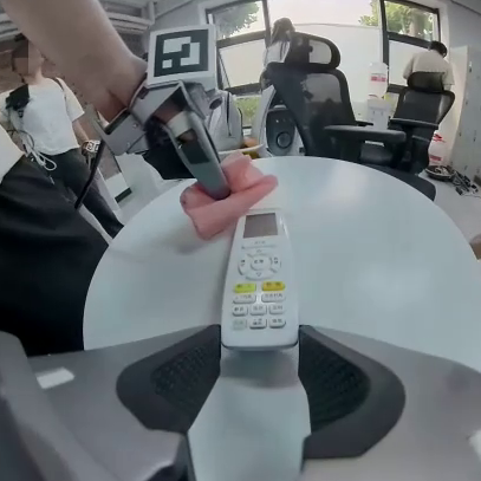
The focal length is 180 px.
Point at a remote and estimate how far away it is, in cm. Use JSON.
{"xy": [260, 285], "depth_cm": 12.3}
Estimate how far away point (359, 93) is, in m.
2.008
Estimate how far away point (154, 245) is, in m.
0.220
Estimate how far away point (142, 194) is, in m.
2.582
